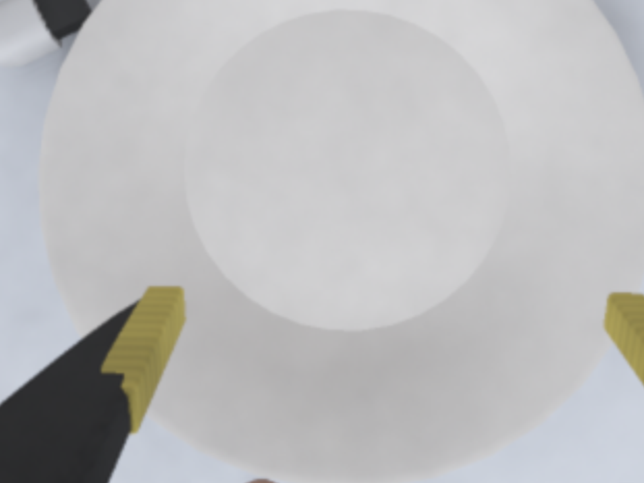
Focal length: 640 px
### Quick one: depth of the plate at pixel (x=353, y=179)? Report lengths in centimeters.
Close to 23.2 centimeters.

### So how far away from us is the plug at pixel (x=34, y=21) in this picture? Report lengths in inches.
The camera is 8.9 inches from the plug at pixel (x=34, y=21).

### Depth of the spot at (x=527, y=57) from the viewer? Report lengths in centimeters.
It's about 22.7 centimeters away.

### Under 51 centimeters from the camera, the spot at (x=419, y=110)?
yes

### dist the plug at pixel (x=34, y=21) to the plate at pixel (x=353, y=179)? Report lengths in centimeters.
roughly 12.9 centimeters

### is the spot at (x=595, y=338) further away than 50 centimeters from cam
no

